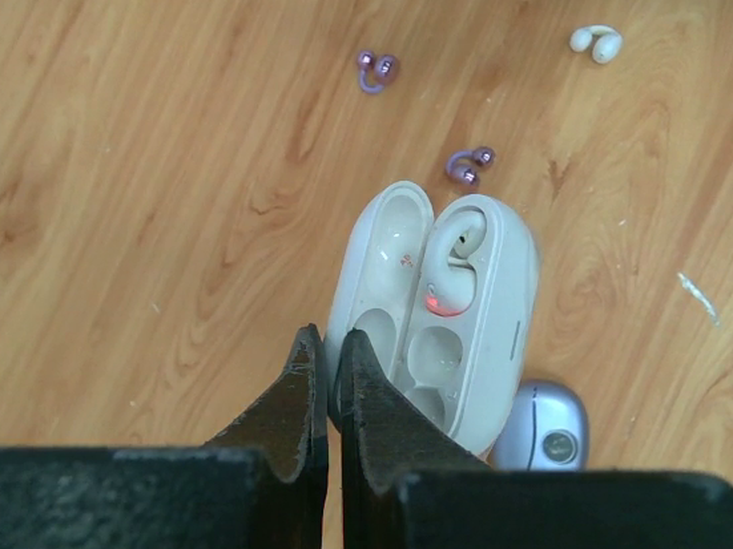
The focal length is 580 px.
Along the viewing axis, the spot at column 343, row 33 lies beyond the white case at column 439, row 309 by 242 millimeters.
The distance of the spot at column 335, row 1 from the white case at column 439, row 309 is about 316 millimeters.
Of the spot at column 383, row 423 and the spot at column 265, row 169, nearest the camera position is the spot at column 383, row 423.
From the camera's viewpoint, the farther of the spot at column 341, row 79 and the spot at column 366, row 223 is the spot at column 341, row 79.
The spot at column 260, row 219 is at a depth of 376 millimeters.
In the real scene, the spot at column 265, row 169 and the spot at column 343, row 33 are separated by 105 millimeters, point to point.
Along the camera's viewing axis, the spot at column 335, row 1 is 389 millimeters out.
